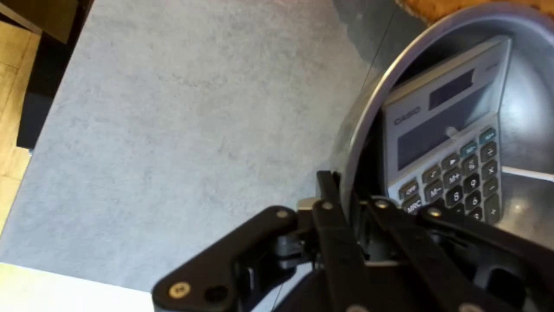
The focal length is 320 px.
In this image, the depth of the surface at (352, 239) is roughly 3.9 inches.
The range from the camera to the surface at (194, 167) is 10.2 inches.
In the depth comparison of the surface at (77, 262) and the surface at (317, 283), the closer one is the surface at (317, 283).
